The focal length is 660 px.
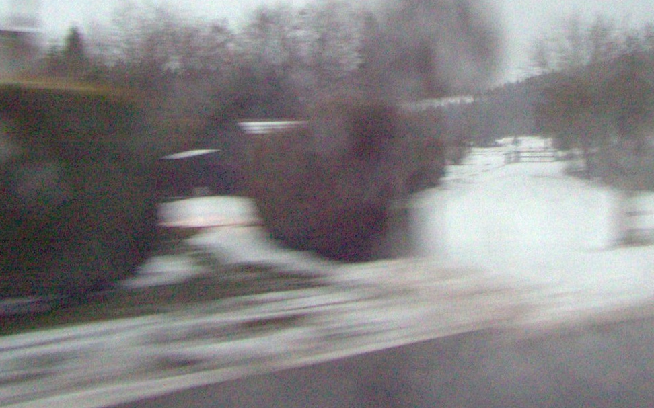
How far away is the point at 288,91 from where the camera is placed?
3352 centimetres

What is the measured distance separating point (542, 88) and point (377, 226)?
3352 cm

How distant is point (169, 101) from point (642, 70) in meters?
34.9

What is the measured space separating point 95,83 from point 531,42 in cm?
3779

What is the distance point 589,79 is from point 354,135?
34.9m

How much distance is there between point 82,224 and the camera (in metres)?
6.27

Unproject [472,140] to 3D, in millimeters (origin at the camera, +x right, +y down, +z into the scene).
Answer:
(12058, -5101, 54248)

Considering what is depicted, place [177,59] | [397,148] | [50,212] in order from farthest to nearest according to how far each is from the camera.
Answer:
[177,59]
[397,148]
[50,212]

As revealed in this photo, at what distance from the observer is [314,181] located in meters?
9.73

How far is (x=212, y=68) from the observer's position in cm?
3116

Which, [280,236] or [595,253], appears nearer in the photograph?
[595,253]

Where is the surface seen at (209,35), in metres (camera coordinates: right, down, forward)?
(-5.48, -7.54, 30.44)

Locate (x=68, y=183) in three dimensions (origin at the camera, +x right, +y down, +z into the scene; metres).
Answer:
(-2.35, -0.18, 6.12)

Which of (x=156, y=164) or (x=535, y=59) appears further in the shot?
(x=535, y=59)

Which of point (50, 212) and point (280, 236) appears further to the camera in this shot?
point (280, 236)

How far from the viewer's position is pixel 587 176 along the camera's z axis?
3847 cm

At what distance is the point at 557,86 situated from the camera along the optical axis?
3820 centimetres

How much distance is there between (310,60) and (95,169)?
92.9 feet

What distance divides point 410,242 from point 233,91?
2495cm

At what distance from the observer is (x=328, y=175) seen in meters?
8.43

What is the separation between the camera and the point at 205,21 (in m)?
29.7

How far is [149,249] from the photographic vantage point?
8.50m

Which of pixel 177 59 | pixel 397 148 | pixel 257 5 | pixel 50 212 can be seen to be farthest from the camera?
pixel 257 5
